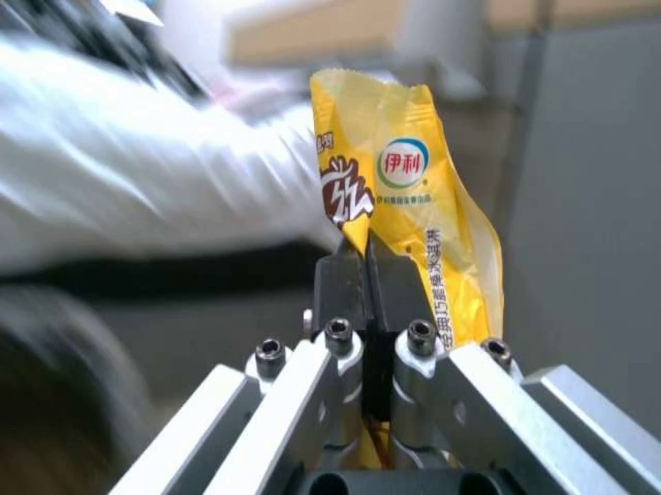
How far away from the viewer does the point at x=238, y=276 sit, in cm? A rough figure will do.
About 83 cm.

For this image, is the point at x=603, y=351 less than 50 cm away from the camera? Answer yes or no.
no

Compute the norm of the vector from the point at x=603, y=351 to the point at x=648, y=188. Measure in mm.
345 mm

